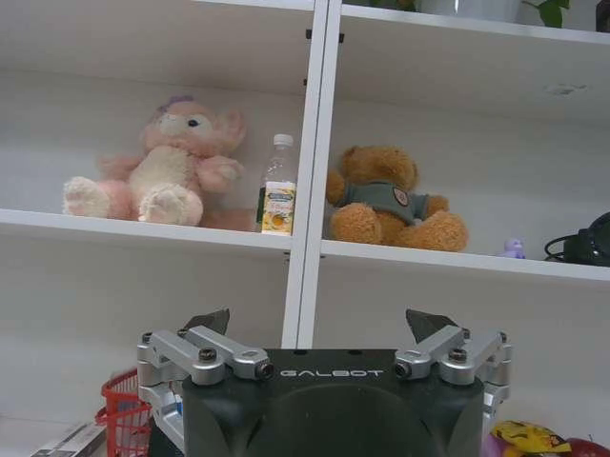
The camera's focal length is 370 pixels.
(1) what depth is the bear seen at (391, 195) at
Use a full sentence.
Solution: The distance between the lens and the bear seen at (391, 195) is 0.615 m.
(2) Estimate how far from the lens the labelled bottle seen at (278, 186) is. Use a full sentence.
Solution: The labelled bottle seen at (278, 186) lies at roughly 0.527 m from the camera.
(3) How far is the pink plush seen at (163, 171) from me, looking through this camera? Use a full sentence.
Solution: Relative to the camera, the pink plush seen at (163, 171) sits at a depth of 0.599 m.
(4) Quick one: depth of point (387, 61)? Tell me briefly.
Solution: In camera coordinates, point (387, 61) has a depth of 0.624 m.
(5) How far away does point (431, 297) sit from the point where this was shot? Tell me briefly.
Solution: Point (431, 297) has a depth from the camera of 0.713 m.
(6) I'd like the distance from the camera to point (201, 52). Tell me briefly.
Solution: The distance from the camera to point (201, 52) is 0.647 m.
